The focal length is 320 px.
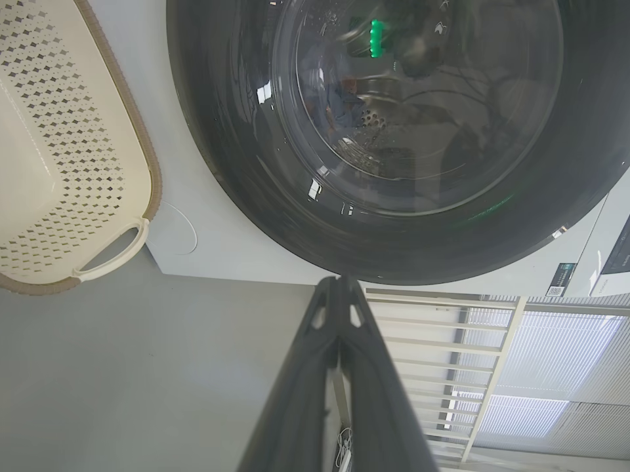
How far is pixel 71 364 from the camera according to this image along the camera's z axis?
449 millimetres

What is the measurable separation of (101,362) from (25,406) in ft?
0.350

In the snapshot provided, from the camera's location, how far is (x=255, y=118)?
345mm

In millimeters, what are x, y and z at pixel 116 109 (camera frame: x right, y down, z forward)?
(-229, -147, 381)

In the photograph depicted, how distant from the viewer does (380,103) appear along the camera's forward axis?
351 mm

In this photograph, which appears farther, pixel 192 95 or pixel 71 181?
pixel 71 181

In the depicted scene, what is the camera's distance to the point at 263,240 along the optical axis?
0.484 meters

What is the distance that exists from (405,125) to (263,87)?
0.163 m

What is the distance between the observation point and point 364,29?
0.316 meters

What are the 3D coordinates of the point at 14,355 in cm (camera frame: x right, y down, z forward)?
(-34.2, 13.7, 38.2)

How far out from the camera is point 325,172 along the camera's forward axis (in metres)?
0.406

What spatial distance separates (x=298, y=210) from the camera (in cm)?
39.4

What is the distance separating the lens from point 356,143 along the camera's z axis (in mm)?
382

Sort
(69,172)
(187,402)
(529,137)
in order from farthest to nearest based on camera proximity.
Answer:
(187,402) > (69,172) > (529,137)

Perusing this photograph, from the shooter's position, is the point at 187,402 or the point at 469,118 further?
the point at 187,402

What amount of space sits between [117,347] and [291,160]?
407 millimetres

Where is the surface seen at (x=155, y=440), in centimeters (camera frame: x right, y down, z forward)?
(-28.5, 36.8, 59.7)

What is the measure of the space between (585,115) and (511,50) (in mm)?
94

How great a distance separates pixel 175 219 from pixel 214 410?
1.718 ft

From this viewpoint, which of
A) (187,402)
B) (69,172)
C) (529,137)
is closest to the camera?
(529,137)

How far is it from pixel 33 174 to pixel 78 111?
4.02 inches

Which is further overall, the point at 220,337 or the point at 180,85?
the point at 220,337

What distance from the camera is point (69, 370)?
17.54 inches
